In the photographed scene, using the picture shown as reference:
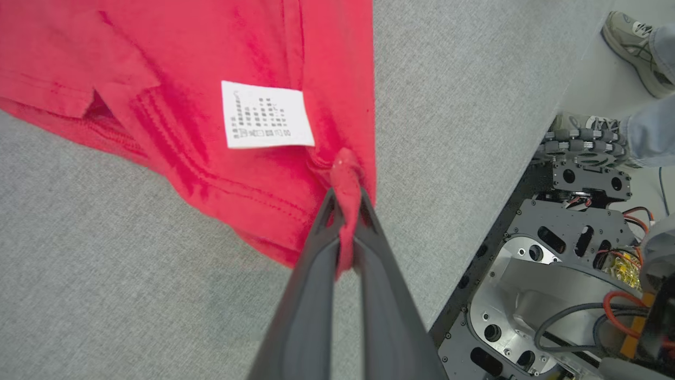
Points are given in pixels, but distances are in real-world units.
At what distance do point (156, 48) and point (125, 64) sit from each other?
0.021 m

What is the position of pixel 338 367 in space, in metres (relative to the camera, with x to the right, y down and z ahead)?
(0.001, 0.118, 0.177)

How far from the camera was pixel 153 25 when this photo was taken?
15.8 cm

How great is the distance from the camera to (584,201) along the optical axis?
0.435 m

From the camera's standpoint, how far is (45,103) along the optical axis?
0.489ft

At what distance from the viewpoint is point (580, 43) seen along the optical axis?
9.66 inches

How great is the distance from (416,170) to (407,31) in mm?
108

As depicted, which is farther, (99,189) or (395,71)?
(395,71)

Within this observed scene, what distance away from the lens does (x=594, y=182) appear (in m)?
0.425

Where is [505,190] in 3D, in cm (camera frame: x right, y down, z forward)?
(13.9, 0.1, 21.7)

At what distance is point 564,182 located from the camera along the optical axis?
42.3 cm

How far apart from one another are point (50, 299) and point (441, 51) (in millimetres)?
309

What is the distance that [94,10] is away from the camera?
0.152m

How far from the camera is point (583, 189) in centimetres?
43.0

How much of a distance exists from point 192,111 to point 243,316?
0.128 m

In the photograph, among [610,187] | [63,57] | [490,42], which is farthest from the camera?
[610,187]

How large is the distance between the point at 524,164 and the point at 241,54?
238 millimetres

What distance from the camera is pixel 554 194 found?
435 millimetres

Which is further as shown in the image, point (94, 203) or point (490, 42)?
point (490, 42)

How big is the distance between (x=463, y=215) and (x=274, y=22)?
0.638ft

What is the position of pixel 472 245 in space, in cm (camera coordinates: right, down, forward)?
(10.6, 4.4, 20.9)

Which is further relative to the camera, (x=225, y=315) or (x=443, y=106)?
(x=443, y=106)

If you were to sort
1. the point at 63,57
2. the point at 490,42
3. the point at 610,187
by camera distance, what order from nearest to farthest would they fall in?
the point at 63,57 → the point at 490,42 → the point at 610,187
